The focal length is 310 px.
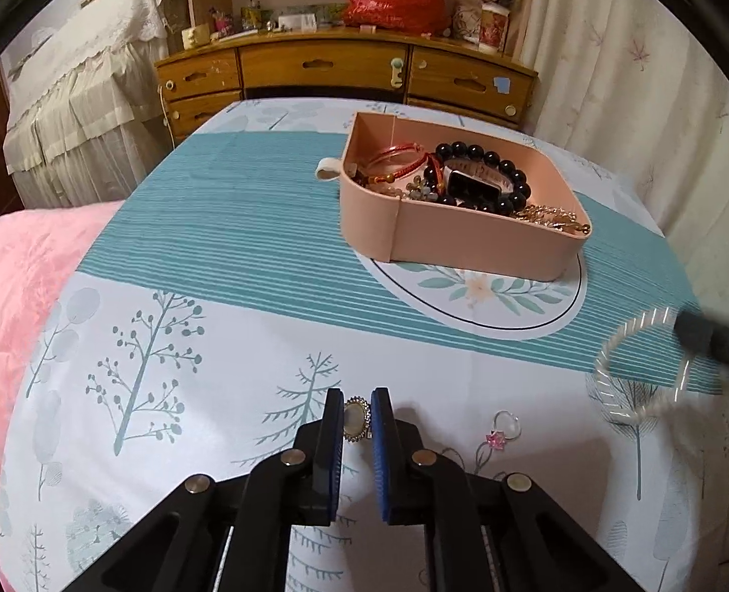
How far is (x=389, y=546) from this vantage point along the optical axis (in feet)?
0.333

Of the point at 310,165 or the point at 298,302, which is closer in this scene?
the point at 298,302

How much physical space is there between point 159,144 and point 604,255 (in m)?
1.363

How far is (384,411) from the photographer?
100 millimetres

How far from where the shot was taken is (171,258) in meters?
0.190

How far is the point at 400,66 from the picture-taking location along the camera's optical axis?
66.2 centimetres

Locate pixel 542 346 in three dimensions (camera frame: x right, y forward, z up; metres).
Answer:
(0.110, 0.166, -0.029)

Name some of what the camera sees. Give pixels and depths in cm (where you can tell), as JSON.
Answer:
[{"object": "pink stone", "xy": [503, 430], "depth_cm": 13.5}, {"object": "round pearl brooch", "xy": [356, 421], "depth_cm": 12.9}, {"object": "wooden dresser", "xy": [343, 77], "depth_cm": 71.4}, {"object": "pink tray", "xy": [473, 242], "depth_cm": 17.6}, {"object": "pink quilt", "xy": [3, 292]}, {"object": "black bead bracelet", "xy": [493, 159]}]

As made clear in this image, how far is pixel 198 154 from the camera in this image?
11.11 inches

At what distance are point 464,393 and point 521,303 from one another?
78 millimetres

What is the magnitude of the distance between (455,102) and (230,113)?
640mm

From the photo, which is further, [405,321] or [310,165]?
[310,165]

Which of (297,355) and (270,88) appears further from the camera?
(270,88)

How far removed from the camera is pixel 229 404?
0.136m

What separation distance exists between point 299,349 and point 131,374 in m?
0.106

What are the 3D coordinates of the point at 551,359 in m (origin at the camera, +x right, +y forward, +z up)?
(0.115, 0.160, -0.036)

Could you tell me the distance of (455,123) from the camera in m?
0.351

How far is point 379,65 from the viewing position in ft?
2.197
